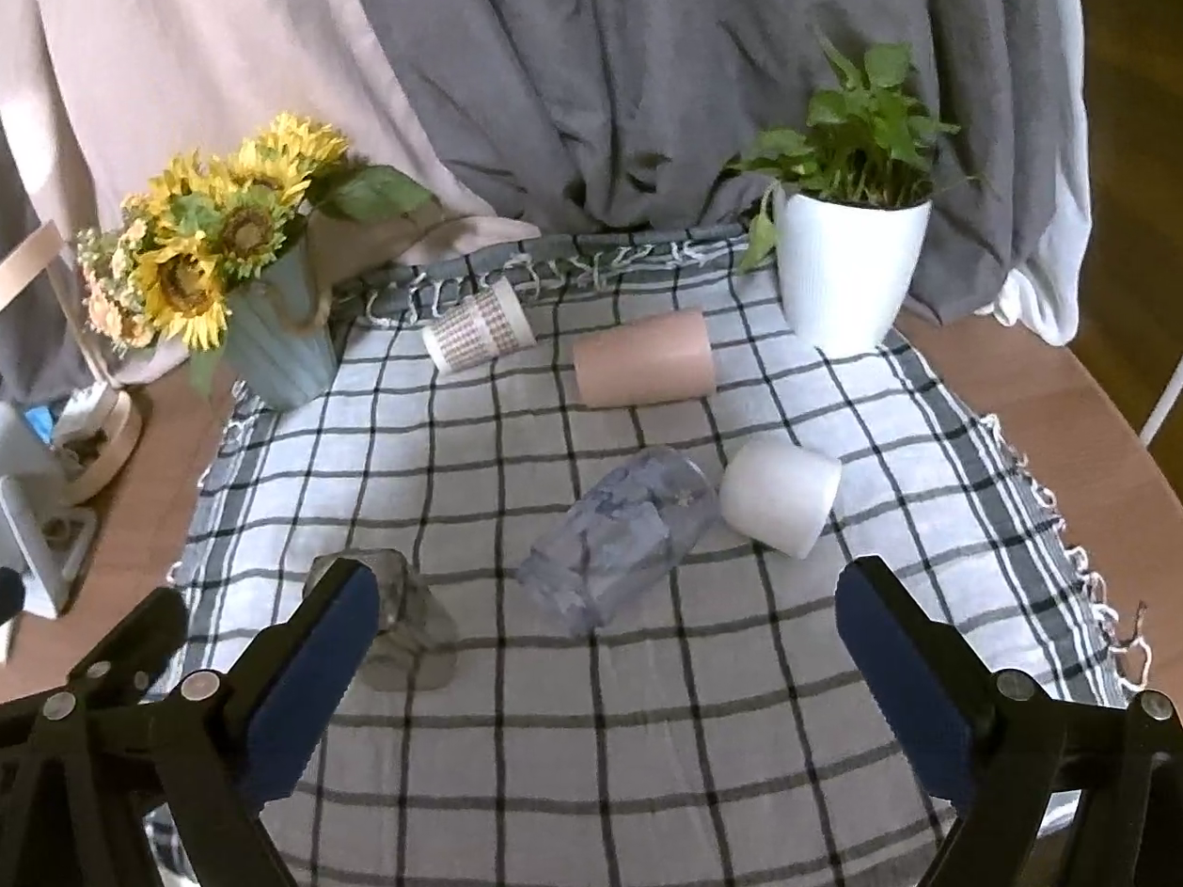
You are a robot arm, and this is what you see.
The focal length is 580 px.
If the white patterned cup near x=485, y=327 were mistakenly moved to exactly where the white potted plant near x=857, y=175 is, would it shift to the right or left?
right
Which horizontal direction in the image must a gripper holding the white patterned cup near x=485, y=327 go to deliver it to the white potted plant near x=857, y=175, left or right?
right
